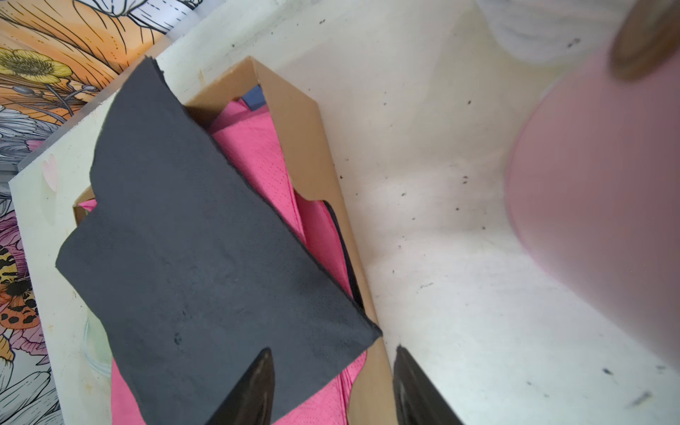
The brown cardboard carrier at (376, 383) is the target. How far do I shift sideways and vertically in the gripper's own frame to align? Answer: Move the gripper 2.4 cm to the right and 5.3 cm down.
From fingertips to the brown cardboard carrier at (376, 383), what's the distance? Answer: It measures 6.3 cm.
